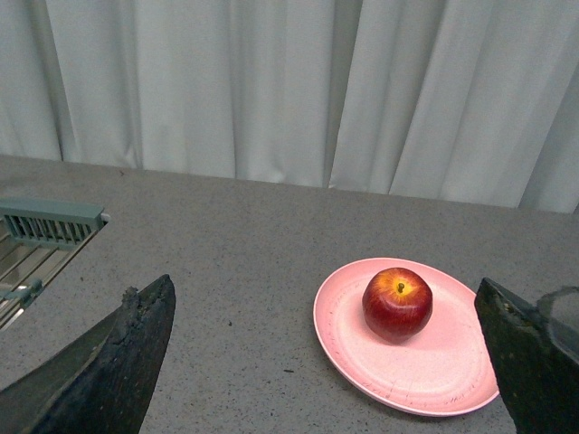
Can you confirm the apple @ column 396, row 298 lies to the right of the end effector? True or false? -> True
Can you confirm the salmon-pink plate @ column 437, row 374 lies to the right of the end effector? True or false? -> True
Up or down in my own frame, to aim at the salmon-pink plate @ column 437, row 374? -> Down
What's the image-vertical offset of the apple @ column 396, row 298 from the gripper's line in the wrist camera? -> Down: 20.5 centimeters
